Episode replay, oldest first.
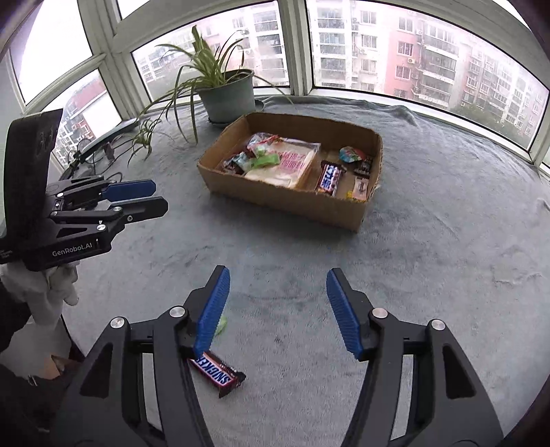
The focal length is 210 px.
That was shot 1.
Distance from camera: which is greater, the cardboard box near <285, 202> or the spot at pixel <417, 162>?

the spot at pixel <417, 162>

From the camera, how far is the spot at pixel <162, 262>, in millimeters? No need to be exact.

approx. 282 mm

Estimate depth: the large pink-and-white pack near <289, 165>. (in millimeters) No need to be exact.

approx. 301 mm

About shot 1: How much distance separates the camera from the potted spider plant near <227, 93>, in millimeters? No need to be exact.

approx. 402 mm

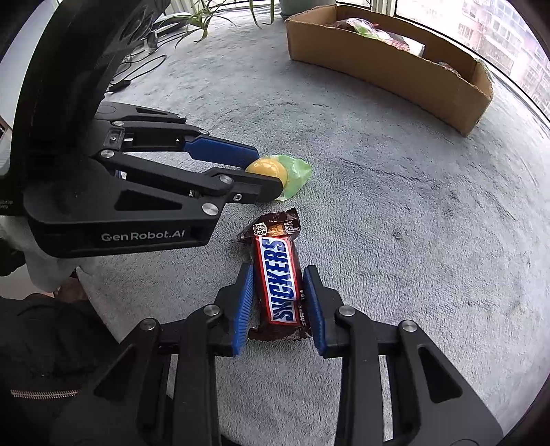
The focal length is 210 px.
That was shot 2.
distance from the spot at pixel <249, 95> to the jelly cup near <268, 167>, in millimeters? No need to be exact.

approx. 130 mm

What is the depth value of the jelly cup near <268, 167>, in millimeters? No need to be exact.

approx. 133 mm

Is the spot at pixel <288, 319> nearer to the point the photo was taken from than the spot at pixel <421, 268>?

yep

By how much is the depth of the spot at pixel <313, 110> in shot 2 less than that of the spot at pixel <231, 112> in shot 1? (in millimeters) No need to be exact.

264 mm

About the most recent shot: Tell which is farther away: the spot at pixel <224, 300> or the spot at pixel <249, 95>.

the spot at pixel <249, 95>

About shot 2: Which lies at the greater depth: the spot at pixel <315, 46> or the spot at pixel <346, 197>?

the spot at pixel <315, 46>

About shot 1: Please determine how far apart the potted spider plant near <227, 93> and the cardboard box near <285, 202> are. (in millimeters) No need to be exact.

approx. 309 mm

